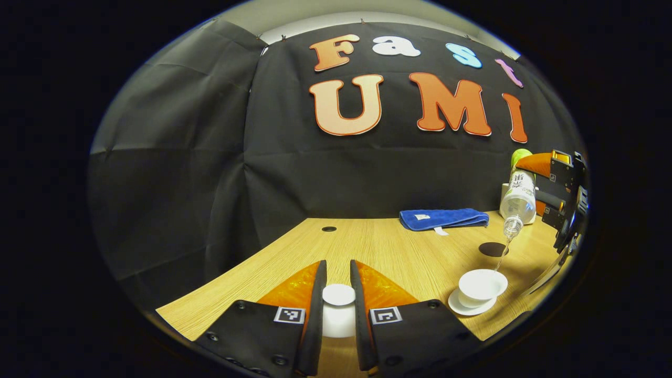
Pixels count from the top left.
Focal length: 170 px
<question>Report the depth value at the spot at pixel (383, 237). No need to be exact.</question>
<answer>Close to 53 cm.</answer>
<question>distance camera the spot at pixel (230, 167)
No need to be exact.</question>
<answer>About 58 cm from the camera.</answer>
<question>At what distance from the camera does the spot at pixel (459, 179) appear? No need to be exact.</question>
<answer>I'd estimate 57 cm.</answer>
